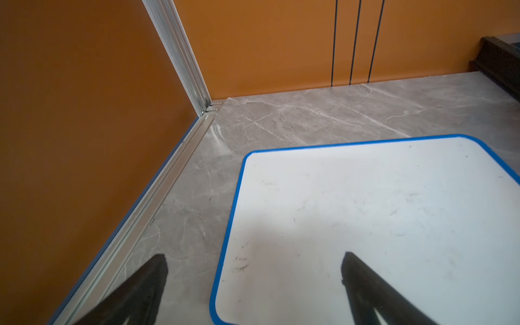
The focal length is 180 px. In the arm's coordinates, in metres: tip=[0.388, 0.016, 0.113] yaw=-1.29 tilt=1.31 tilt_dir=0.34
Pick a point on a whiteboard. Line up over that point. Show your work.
Whiteboard: pixel (416, 202)
Spot straight below the gripper: (275, 306)
Error right in the image ≈ 0.153 m
Error up in the image ≈ 0.076 m
Image right, in the arm's axes = (cos(yaw), sin(yaw)) = (cos(-1.29), sin(-1.29)) = (0.277, -0.961)
Image up, in the arm's axes = (-sin(yaw), cos(yaw)) = (0.961, 0.277)
Move = error right · image right + error up · image up = 0.153 · (0.277, -0.961) + 0.076 · (0.961, 0.277) = (0.115, -0.126) m
Goal = tip + move = (0.388, 0.016) + (0.115, -0.126) = (0.503, -0.110) m
Distance to move = √(0.115² + (-0.126)²) = 0.171 m
Already lined up (within 0.02 m)? 0.171 ≥ 0.02, so no
